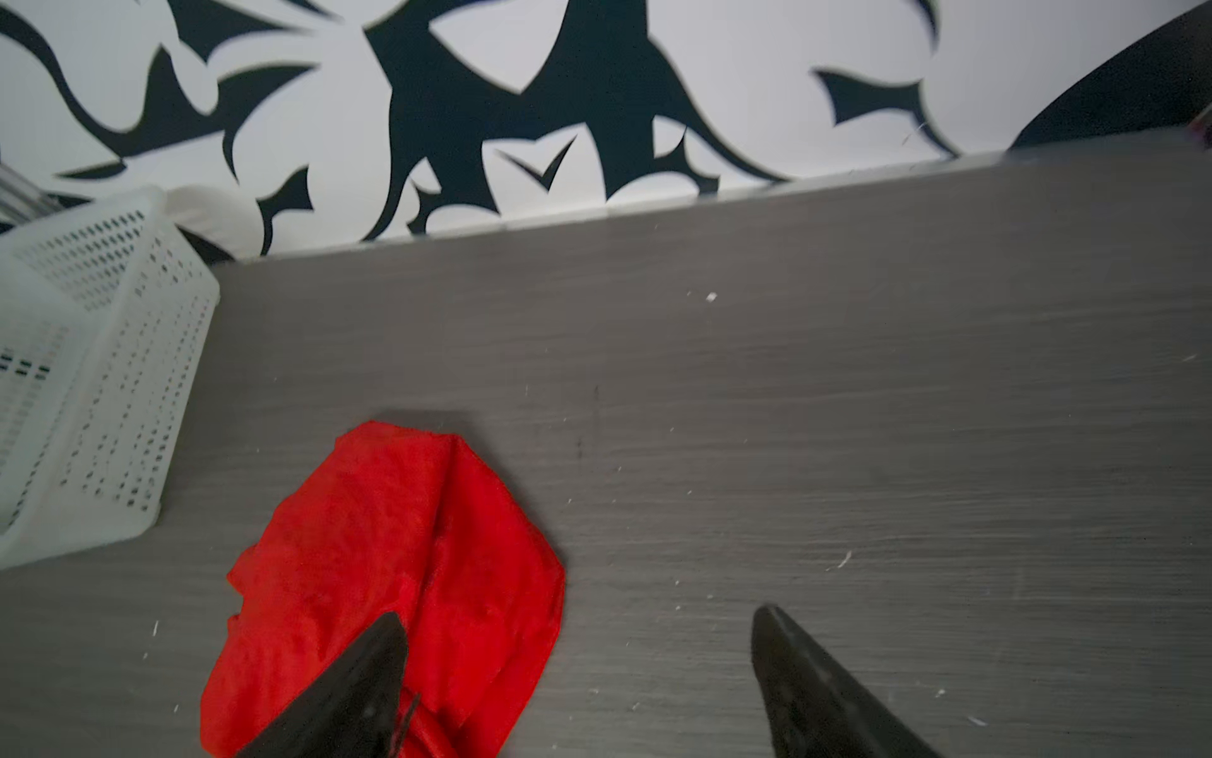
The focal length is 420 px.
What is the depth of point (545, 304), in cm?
40.9
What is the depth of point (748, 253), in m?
0.387
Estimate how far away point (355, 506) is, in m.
0.297
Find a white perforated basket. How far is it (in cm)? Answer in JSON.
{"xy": [95, 261], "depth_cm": 47.8}
